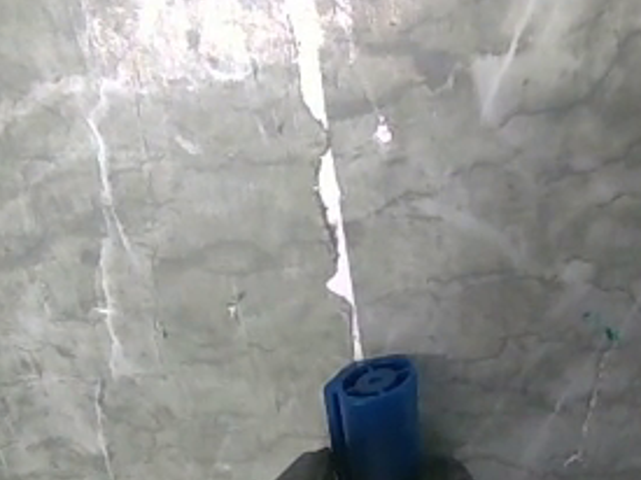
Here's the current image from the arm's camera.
### Which is nearer in depth, point column 604, row 164 or point column 406, row 469?
point column 604, row 164

### Is point column 252, row 441 farther from the camera than point column 343, row 187? True or false?
true

### What distance separates point column 604, row 164 from point column 252, row 441?
approximately 7.7 centimeters

### Which one is deeper in the image, point column 523, row 140 or point column 210, row 353?
point column 210, row 353

### At what distance from the camera does point column 378, row 157 appear?
approximately 12.1 centimeters

